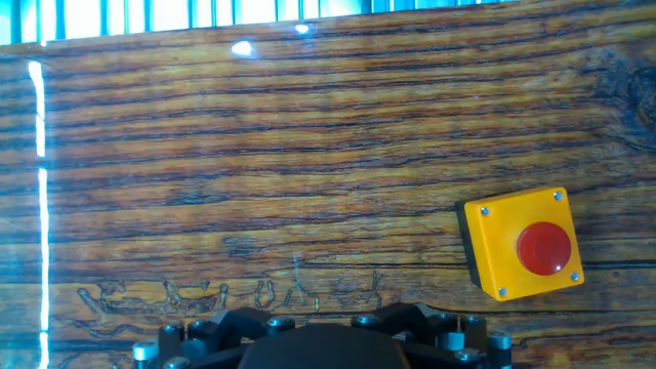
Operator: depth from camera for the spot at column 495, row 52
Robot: It's 42.4 cm away.
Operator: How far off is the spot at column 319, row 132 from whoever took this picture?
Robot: The spot at column 319, row 132 sits about 42.1 cm away.
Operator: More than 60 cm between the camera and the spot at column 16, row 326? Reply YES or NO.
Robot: NO
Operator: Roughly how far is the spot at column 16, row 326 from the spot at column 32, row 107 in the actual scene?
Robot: Around 19.7 cm, point to point.
